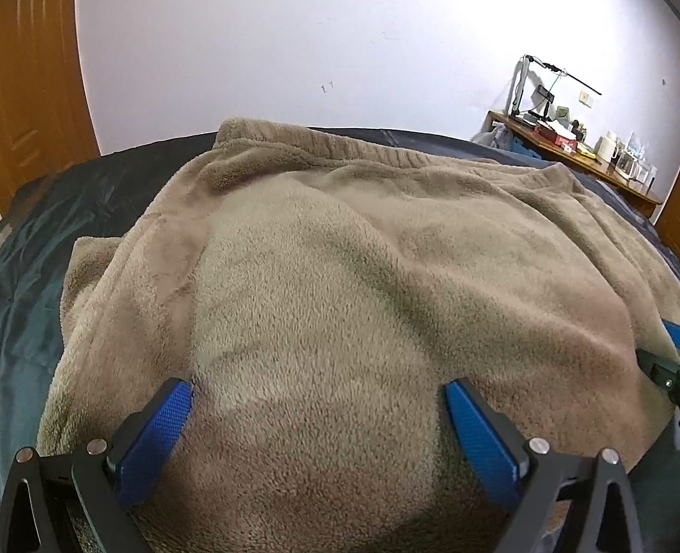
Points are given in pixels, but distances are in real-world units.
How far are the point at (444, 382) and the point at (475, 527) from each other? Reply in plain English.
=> Around 5.6 cm.
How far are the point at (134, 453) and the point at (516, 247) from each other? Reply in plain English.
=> Around 19.1 cm.
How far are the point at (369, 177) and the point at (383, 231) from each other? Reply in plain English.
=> Around 6.9 cm.
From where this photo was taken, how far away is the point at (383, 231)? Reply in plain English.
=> Depth: 14.6 cm.
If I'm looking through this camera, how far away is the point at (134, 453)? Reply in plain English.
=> Its depth is about 5.6 cm.
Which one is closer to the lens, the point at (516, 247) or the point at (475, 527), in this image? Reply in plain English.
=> The point at (475, 527), I think.
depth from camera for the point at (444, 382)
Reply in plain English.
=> It's 9.9 cm away.
